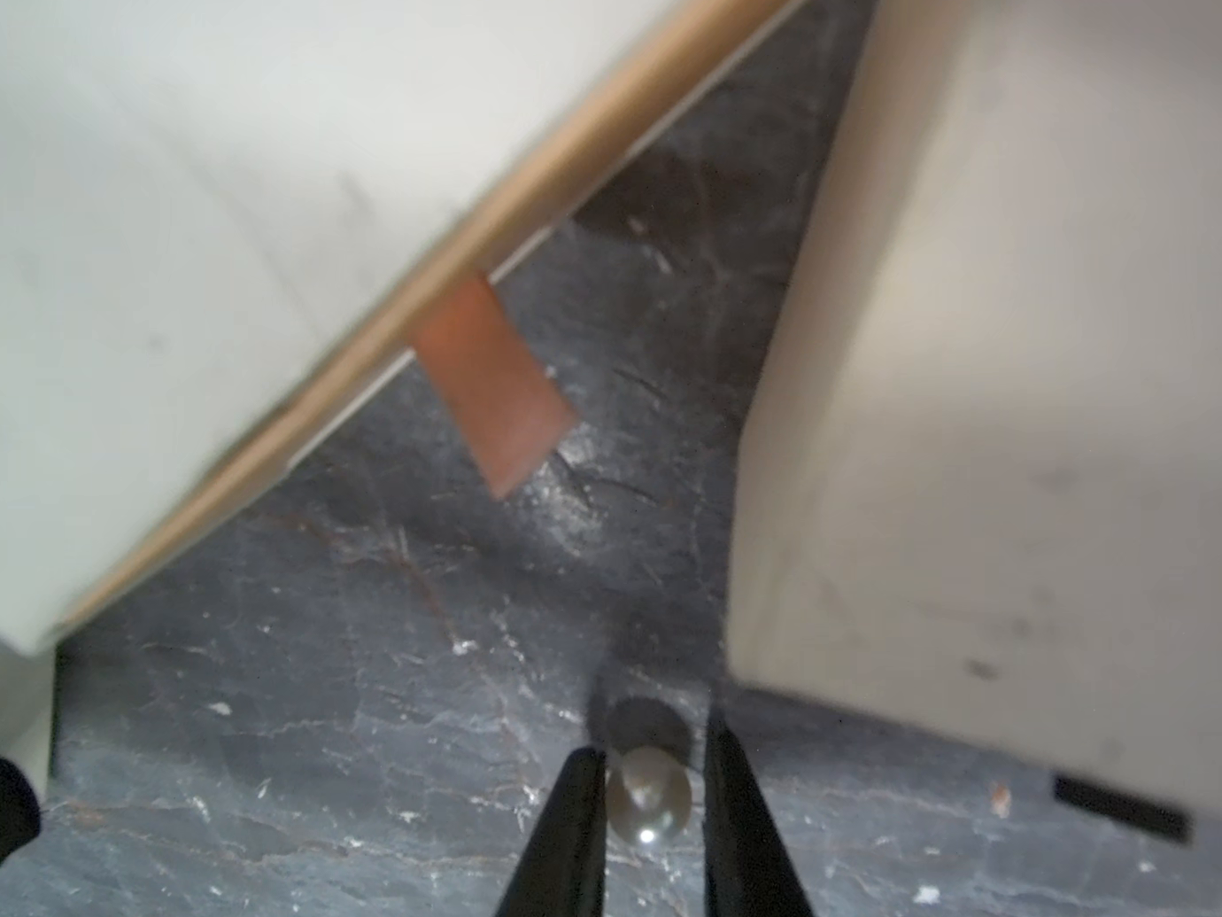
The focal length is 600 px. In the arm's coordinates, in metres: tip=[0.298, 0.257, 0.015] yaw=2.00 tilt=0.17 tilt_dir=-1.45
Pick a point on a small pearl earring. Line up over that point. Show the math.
Small pearl earring: pixel (647, 799)
Going straight down, the gripper lands at: (649, 797)
Gap right in the picture ≈ 0.000 m
Gap up in the picture ≈ 0.001 m
Picture right, in the arm's axes = (cos(yaw), sin(yaw)) = (cos(2.00), sin(2.00)) = (-0.416, 0.909)
Picture up, in the arm's axes = (-sin(yaw), cos(yaw)) = (-0.909, -0.416)
Move = gap right × picture right + gap up × picture up = 0.000 × (-0.416, 0.909) + 0.001 × (-0.909, -0.416) = (-0.001, 0.000) m
New position = tip + move = (0.298, 0.257) + (-0.001, 0.000) = (0.297, 0.257) m
Distance to move = √((-0.001)² + 0.000²) = 0.001 m
Lined up to begin with (within 0.02 m)? 0.001 < 0.02, so yes
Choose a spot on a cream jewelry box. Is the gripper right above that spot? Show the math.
Cream jewelry box: pixel (84, 218)
Going straight down, the gripper lands at: (649, 797)
Gap right in the picture ≈ -0.031 m
Gap up in the picture ≈ 0.081 m
Picture right, in the arm's axes = (cos(yaw), sin(yaw)) = (cos(2.00), sin(2.00)) = (-0.416, 0.909)
Picture up, in the arm's axes = (-sin(yaw), cos(yaw)) = (-0.909, -0.416)
Move = gap right × picture right + gap up × picture up = -0.031 × (-0.416, 0.909) + 0.081 × (-0.909, -0.416) = (-0.061, -0.062) m
New position = tip + move = (0.298, 0.257) + (-0.061, -0.062) = (0.237, 0.195) m
Distance to move = √((-0.061)² + (-0.062)²) = 0.087 m
Lined up (within 0.02 m)? 0.087 ≥ 0.02, so no
